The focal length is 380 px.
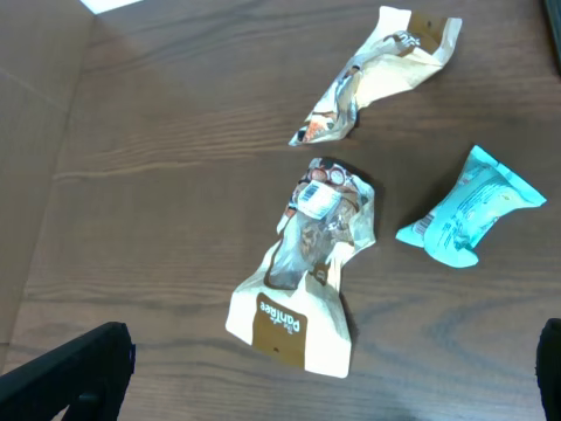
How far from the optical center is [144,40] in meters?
0.671

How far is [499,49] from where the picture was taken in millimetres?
415

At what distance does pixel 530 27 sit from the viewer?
1.342 feet

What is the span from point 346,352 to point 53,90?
0.635 m

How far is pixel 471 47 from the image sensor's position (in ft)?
1.411

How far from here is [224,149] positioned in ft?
1.732

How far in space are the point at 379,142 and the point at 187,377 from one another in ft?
1.158

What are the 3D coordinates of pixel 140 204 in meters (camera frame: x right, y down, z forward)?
(-0.197, -0.009, 0.558)

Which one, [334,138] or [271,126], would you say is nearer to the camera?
[334,138]

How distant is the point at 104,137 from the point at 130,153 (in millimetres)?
71

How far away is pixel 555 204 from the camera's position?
0.347 metres

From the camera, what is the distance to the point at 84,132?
0.656 m

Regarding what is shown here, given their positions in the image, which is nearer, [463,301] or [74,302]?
[463,301]

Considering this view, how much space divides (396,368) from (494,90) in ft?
1.043

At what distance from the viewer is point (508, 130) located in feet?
1.263

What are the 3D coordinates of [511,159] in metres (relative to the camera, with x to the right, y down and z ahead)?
(0.241, -0.053, 0.375)

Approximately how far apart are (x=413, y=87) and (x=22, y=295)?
625 millimetres

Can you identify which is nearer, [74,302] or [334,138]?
[334,138]

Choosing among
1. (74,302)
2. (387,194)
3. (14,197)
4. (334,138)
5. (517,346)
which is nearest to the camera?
(517,346)

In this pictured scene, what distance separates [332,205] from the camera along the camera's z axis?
1.316 feet

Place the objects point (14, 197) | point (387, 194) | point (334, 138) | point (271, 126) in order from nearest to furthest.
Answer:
point (387, 194)
point (334, 138)
point (271, 126)
point (14, 197)

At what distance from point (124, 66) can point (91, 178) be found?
0.207 m

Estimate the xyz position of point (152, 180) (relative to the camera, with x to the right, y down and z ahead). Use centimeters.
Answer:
(-18.3, -4.3, 56.3)
